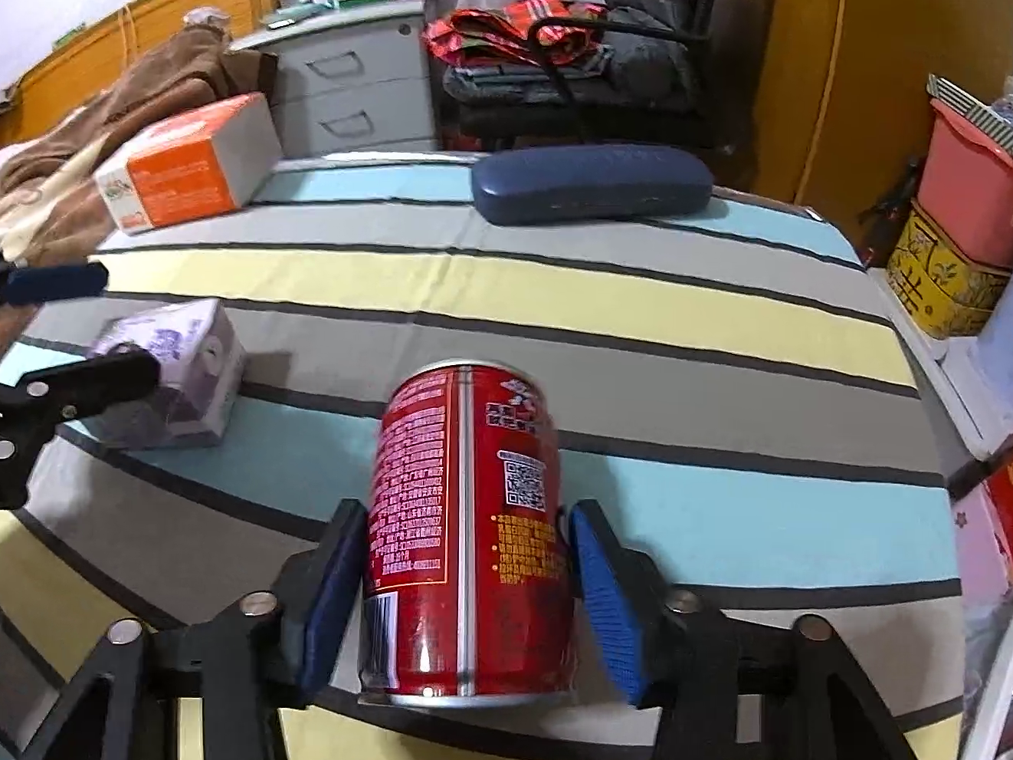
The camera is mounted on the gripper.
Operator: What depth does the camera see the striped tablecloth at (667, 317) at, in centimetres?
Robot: 19.5 cm
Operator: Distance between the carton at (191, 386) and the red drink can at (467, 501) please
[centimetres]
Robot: 11.8 cm
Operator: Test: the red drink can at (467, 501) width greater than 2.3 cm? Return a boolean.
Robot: true
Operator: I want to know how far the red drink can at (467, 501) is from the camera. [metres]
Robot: 0.101 m
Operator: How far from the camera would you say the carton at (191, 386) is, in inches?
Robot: 6.1 in
